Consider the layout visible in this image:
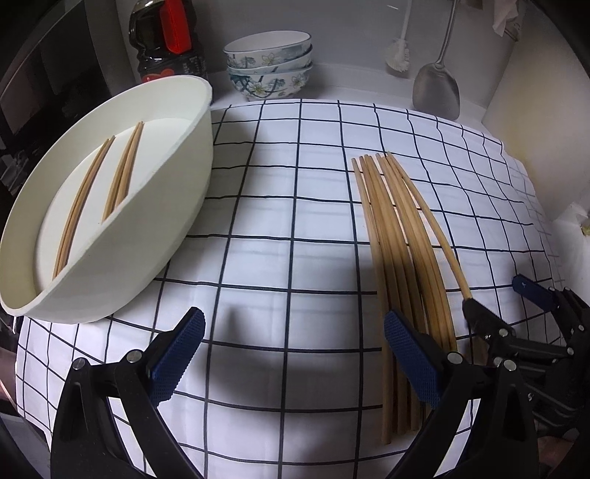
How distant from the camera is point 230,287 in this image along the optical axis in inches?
5.76

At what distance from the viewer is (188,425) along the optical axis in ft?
0.32

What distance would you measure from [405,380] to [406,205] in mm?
141

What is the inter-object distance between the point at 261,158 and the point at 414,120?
0.678ft

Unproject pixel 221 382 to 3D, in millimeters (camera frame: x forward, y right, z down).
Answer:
(115, -45, 83)

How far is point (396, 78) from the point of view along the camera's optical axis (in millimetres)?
288

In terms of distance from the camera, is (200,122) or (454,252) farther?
(454,252)

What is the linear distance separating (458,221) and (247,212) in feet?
0.64

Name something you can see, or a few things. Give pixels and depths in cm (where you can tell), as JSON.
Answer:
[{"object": "dark sauce bottle", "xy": [166, 41]}, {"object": "checked cloth", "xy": [287, 220], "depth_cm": 17.3}, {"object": "hanging metal spatula", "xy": [437, 88], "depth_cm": 22.4}, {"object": "brush", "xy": [398, 55]}, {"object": "cream tray", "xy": [177, 206], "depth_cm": 12.5}]

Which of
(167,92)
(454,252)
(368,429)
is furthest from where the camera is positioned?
(167,92)

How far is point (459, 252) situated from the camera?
0.16 metres

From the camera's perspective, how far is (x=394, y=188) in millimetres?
190

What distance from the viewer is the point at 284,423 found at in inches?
4.09

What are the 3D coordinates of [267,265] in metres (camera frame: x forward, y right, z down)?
(0.155, -0.019, 0.013)

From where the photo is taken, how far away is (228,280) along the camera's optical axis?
149 millimetres

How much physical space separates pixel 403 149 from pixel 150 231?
258 mm

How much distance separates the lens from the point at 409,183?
195 mm

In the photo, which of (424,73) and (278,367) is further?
(424,73)
